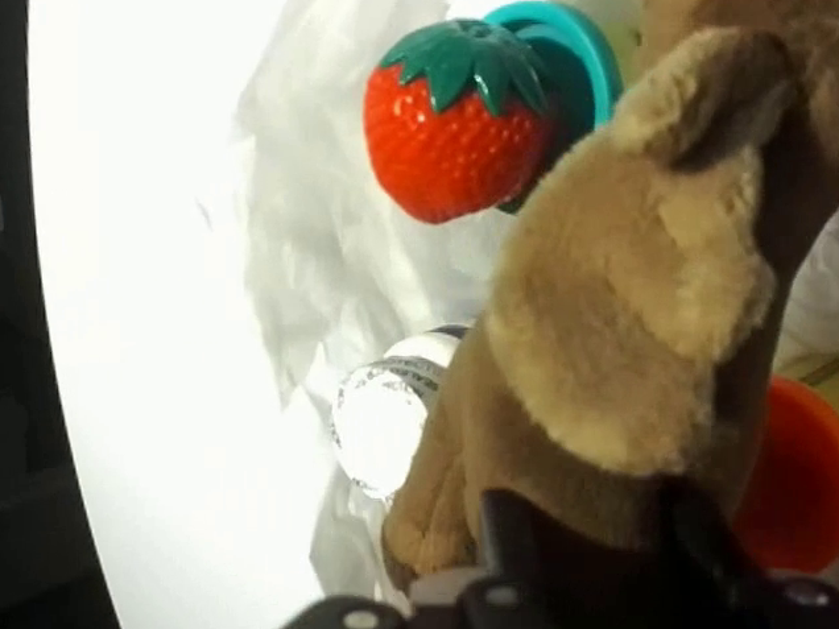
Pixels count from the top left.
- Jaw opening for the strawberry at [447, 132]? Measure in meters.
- ~0.041m
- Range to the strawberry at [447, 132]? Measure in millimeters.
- ~210mm
